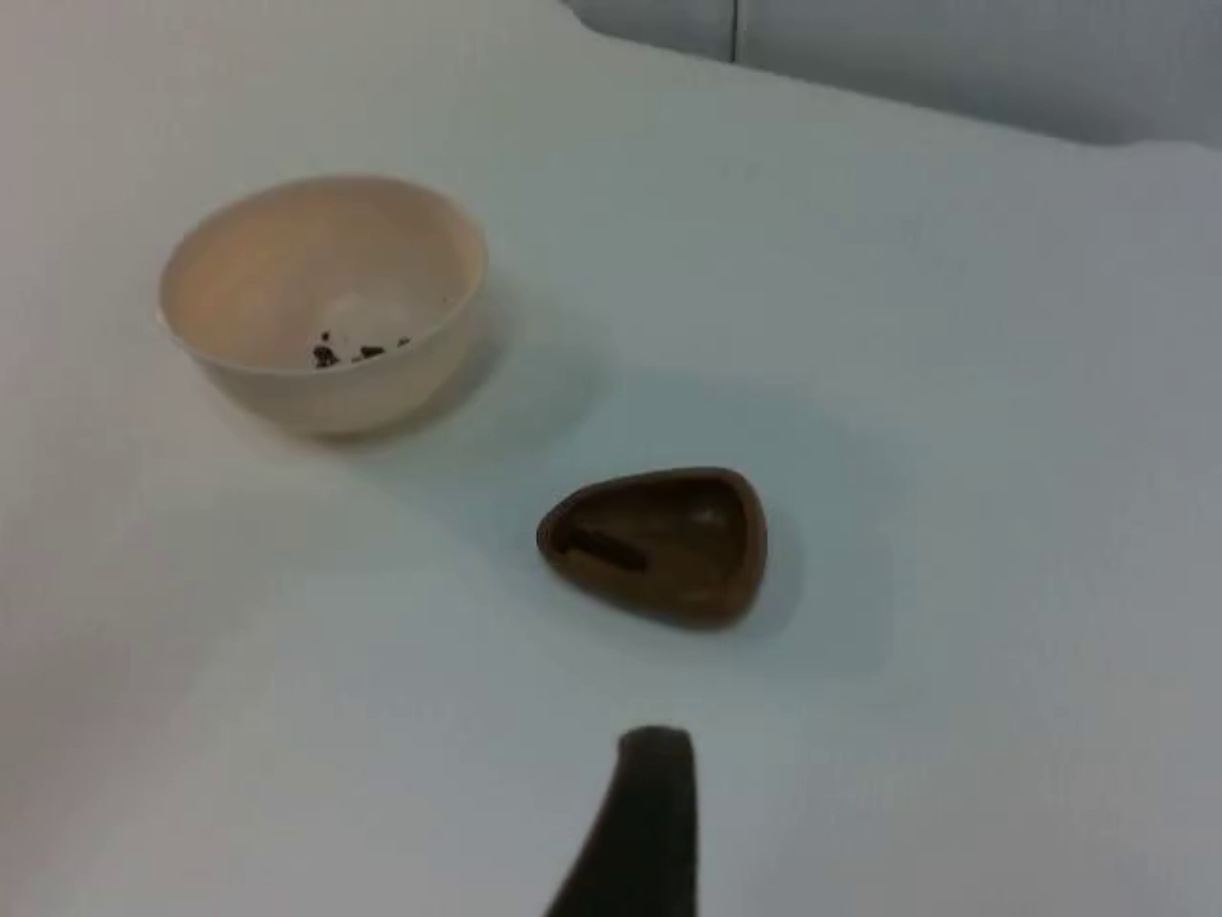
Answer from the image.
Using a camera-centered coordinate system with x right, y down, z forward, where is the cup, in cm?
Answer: (2.2, 2.3, 49.5)
